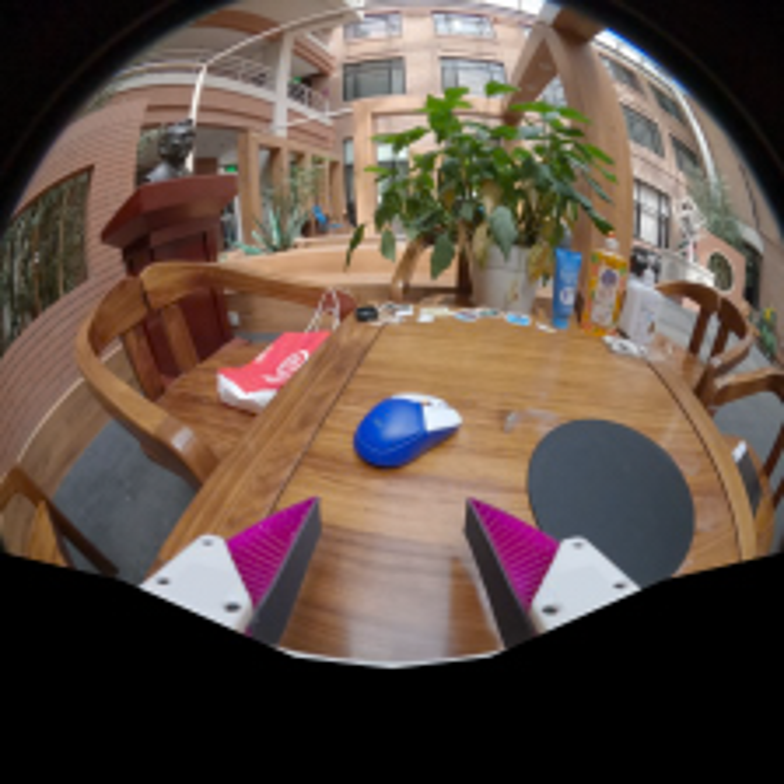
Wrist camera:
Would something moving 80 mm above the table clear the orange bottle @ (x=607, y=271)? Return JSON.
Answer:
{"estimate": false}
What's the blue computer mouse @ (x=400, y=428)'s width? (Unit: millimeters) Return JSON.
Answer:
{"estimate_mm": 57}
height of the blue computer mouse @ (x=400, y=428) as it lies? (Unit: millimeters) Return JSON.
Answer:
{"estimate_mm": 40}
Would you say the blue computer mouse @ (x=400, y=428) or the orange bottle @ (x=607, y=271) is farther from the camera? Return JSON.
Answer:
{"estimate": "orange bottle"}
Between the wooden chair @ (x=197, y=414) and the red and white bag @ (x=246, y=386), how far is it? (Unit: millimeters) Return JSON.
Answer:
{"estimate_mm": 174}
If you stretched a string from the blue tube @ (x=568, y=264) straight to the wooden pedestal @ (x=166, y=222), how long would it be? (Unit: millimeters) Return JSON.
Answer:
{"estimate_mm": 1528}
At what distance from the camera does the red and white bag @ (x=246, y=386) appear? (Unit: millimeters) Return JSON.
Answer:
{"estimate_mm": 571}
